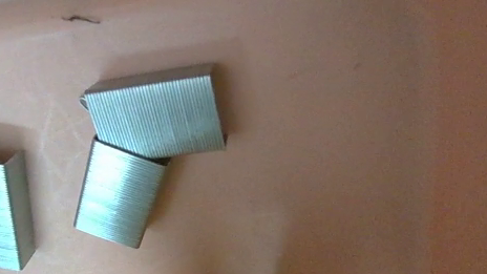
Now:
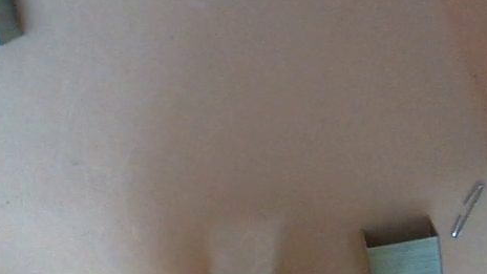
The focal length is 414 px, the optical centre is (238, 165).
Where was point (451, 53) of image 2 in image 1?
out of view
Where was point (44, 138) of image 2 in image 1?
out of view
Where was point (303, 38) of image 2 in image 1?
out of view
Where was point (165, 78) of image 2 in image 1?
out of view
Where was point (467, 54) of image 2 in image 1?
out of view
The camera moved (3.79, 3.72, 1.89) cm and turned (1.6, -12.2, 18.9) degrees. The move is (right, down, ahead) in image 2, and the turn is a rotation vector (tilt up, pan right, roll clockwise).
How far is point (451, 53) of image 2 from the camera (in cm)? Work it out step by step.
Same point in image 1: out of view, so can't triangulate
Depth ≈ 6.1 cm
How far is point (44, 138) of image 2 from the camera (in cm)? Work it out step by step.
Same point in image 1: out of view, so can't triangulate
Depth ≈ 7.4 cm
